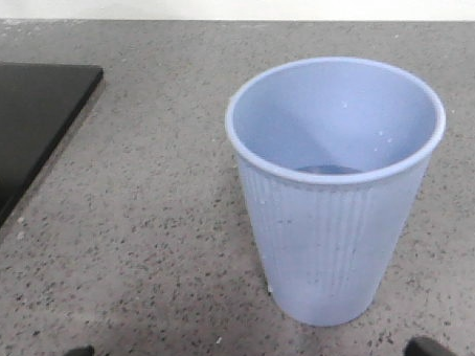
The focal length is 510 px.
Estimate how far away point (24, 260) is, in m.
0.298
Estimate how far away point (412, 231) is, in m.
0.294
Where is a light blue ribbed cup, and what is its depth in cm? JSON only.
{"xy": [335, 136], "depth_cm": 24.2}
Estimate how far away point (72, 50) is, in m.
0.471
